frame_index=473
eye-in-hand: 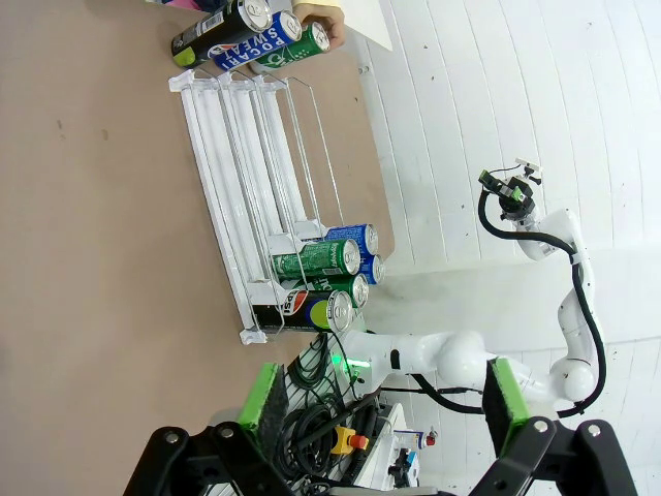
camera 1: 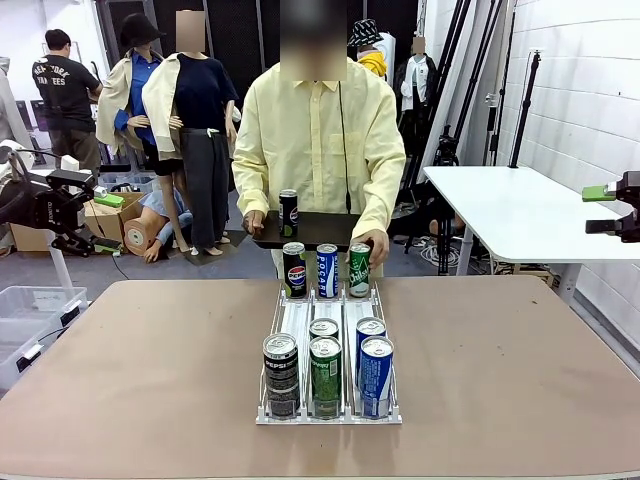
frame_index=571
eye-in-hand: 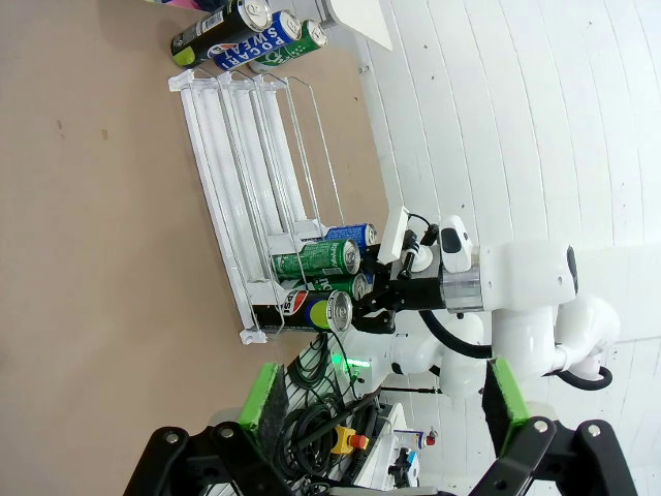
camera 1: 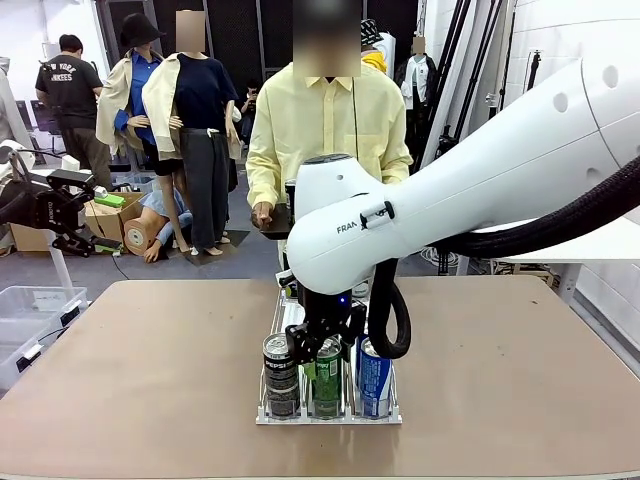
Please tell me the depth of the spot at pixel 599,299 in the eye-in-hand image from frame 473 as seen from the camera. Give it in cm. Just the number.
164.4
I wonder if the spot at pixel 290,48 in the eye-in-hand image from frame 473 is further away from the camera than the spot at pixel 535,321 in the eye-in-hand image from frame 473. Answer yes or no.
no
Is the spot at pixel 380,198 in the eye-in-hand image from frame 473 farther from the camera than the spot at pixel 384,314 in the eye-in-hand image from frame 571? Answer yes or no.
yes
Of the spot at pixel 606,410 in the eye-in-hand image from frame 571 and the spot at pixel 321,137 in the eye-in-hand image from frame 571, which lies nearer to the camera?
spot at pixel 321,137 in the eye-in-hand image from frame 571
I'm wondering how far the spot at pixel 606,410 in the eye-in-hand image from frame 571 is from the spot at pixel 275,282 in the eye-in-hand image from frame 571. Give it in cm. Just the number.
248.2
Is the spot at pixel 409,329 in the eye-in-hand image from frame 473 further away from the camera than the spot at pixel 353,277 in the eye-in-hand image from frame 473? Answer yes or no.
yes
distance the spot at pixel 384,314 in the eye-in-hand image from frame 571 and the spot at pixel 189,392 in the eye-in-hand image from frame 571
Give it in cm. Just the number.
27.7
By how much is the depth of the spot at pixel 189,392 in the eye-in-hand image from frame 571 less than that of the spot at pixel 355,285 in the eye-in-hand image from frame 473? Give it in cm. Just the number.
10.6
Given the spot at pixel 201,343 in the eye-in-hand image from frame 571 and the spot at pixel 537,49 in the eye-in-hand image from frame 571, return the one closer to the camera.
spot at pixel 201,343 in the eye-in-hand image from frame 571
